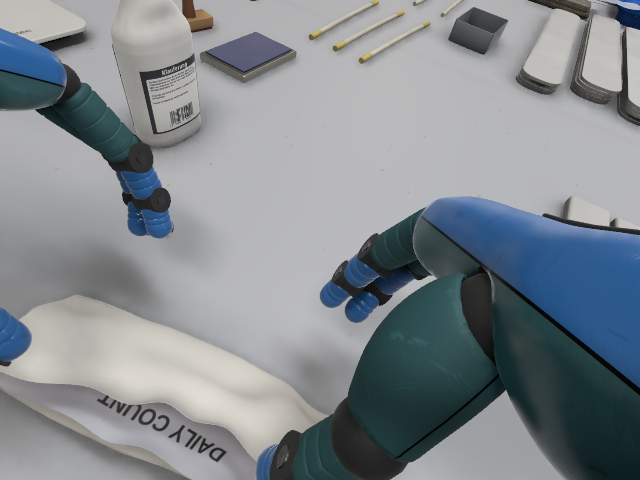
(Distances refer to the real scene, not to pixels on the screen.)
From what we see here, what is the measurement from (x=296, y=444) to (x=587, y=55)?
80.5 cm

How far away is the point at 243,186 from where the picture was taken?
339 millimetres

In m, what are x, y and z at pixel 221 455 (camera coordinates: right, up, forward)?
(-0.051, -0.112, 0.189)

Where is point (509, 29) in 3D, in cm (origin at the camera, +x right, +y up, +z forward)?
(38.1, 42.3, 73.4)

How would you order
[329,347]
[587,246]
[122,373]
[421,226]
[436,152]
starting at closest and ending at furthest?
[587,246], [421,226], [122,373], [329,347], [436,152]

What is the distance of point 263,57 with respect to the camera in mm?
474

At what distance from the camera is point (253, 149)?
37.4cm

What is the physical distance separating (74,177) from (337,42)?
16.94 inches

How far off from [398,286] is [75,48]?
1.601ft

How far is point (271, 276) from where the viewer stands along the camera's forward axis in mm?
282

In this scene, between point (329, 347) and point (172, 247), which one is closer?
point (329, 347)

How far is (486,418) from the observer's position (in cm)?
24.0

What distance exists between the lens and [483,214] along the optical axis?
0.324ft

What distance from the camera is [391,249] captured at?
154 mm

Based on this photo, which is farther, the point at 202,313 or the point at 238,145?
the point at 238,145

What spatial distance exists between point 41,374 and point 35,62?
0.143 metres

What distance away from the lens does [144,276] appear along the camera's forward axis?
265mm

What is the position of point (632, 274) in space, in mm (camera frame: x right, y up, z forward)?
(48, -5, 56)

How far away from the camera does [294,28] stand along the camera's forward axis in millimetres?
574

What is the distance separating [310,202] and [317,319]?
0.389 feet

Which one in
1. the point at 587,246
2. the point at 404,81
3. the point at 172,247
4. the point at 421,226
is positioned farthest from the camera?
the point at 404,81

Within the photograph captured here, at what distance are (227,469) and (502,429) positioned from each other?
17.4 cm

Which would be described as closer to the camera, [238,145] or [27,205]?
[27,205]
